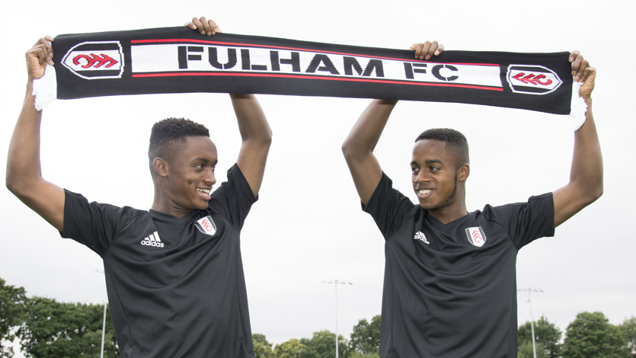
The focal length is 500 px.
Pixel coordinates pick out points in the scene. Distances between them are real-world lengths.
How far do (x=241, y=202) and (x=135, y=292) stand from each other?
106 cm

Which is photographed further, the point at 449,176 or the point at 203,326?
the point at 449,176

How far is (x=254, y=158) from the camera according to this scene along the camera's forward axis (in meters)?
4.19

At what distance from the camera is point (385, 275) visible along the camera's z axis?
4.04 meters

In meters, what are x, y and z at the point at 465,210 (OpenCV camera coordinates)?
(1.27, 0.27, 4.31)

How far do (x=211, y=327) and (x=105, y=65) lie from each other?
215cm

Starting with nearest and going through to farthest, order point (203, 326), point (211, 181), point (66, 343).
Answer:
point (203, 326), point (211, 181), point (66, 343)

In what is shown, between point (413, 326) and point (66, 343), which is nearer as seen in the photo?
point (413, 326)

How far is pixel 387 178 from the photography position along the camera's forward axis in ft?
14.0

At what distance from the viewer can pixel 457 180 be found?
13.9 ft

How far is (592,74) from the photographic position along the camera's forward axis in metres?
4.41

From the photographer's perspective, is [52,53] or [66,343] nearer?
[52,53]

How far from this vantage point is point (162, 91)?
3871 millimetres

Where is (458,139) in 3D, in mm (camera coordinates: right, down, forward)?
(1222, -340, 4352)

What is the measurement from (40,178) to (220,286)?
1432 mm

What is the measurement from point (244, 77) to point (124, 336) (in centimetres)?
210

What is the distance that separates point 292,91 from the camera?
4055mm

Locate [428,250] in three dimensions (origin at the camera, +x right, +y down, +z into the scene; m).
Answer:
(0.85, 0.55, 3.86)

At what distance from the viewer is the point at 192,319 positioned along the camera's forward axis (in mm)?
3285

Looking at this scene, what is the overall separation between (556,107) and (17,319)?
136ft

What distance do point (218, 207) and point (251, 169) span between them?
42cm

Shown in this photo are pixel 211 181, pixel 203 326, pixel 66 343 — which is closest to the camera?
pixel 203 326

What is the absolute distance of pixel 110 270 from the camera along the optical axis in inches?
139
